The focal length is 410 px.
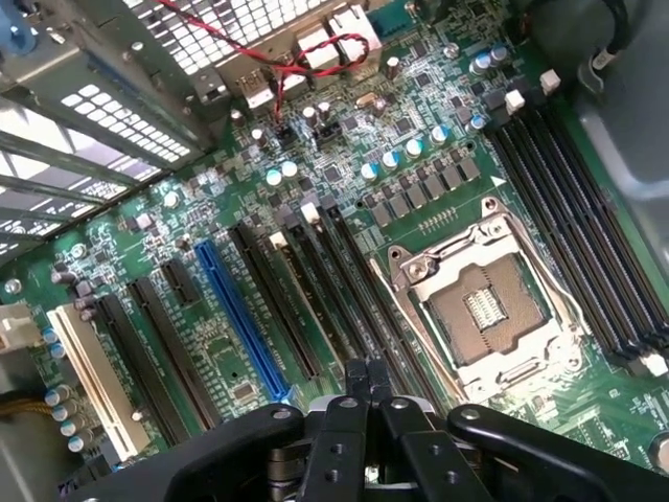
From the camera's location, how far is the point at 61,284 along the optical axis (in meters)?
0.222

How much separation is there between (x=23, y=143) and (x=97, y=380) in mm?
123

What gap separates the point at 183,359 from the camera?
0.717 feet

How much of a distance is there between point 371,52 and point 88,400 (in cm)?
23.2

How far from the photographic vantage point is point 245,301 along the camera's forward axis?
0.220 meters

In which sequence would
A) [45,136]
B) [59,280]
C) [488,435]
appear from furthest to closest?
[59,280]
[45,136]
[488,435]

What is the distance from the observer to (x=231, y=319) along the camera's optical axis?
0.209 m

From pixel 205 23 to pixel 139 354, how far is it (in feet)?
0.535

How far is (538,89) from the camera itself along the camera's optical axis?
199 millimetres

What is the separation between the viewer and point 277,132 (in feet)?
0.664

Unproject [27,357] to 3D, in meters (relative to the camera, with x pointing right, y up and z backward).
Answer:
(-0.167, -0.055, -0.221)

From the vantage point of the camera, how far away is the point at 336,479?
0.075m

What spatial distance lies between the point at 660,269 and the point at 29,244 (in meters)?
0.332

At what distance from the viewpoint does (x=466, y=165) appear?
21.0cm

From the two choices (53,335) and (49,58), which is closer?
(49,58)

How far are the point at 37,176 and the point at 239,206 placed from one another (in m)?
0.090

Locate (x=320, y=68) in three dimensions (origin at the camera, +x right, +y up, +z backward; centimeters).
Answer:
(-0.6, 8.9, -19.5)

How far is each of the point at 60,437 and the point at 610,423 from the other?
29.2 cm

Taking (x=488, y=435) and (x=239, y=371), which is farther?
(x=239, y=371)

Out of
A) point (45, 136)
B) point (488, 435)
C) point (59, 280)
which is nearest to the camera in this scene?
point (488, 435)

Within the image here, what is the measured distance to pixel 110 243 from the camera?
8.77 inches

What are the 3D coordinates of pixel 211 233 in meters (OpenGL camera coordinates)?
(-0.065, 0.012, -0.221)

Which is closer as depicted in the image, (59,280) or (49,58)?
(49,58)
